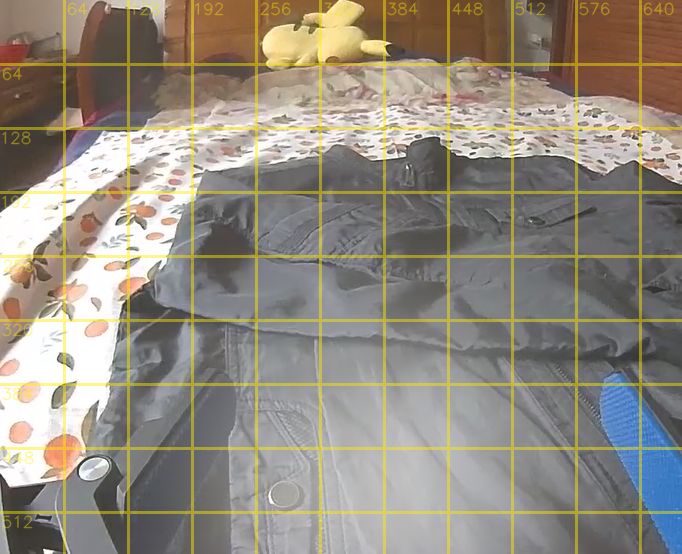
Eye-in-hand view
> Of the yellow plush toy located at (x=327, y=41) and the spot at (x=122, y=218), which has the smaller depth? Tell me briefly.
The spot at (x=122, y=218), by the look of it.
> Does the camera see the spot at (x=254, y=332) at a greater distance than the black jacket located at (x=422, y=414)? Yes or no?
Yes.
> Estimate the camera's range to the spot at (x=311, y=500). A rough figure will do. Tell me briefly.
Looks like 17 centimeters.
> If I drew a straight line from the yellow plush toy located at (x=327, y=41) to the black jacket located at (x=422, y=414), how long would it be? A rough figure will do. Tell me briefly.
About 161 centimeters.
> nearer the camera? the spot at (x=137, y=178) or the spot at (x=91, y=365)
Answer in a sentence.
The spot at (x=91, y=365) is nearer the lens.
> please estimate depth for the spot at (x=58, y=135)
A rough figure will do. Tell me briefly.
Roughly 125 centimeters.
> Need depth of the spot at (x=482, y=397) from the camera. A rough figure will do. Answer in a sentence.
That's 21 centimeters.
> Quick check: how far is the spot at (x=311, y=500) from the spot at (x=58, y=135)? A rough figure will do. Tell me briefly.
About 154 centimeters.
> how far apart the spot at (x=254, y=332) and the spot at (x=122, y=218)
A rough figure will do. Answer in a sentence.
The distance is about 28 centimeters.
